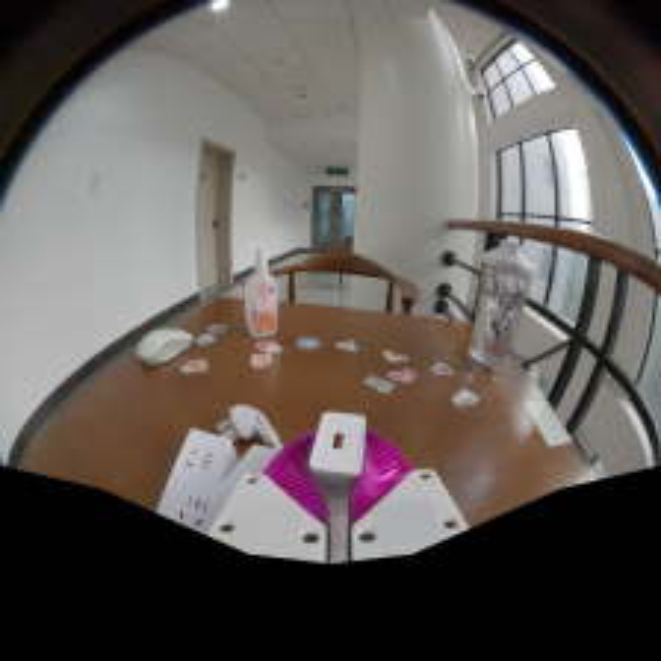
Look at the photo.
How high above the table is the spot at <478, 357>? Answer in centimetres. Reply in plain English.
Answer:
Relative to the table, the height of the spot at <478, 357> is 2.2 centimetres.
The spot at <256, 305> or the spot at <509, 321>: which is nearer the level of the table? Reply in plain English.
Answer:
The one that's lower is the spot at <256, 305>.
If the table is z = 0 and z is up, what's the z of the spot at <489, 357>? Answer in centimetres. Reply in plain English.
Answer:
Measured up from the table, the spot at <489, 357> is at 2.9 centimetres.
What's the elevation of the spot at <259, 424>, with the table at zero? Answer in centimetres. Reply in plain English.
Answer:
Measured up from the table, the spot at <259, 424> is at 2.5 centimetres.
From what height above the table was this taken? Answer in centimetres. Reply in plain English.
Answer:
The lens's height over the table is 19.6 centimetres.
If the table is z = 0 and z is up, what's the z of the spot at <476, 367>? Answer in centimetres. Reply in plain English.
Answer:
Relative to the table, the height of the spot at <476, 367> is 0.0 centimetres.
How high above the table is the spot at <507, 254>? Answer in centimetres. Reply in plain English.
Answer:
Relative to the table, the height of the spot at <507, 254> is 19.0 centimetres.
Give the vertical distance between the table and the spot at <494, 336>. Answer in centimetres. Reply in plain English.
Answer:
Relative to the table, the height of the spot at <494, 336> is 6.4 centimetres.
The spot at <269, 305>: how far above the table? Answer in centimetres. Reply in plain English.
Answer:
Measured up from the table, the spot at <269, 305> is at 5.8 centimetres.
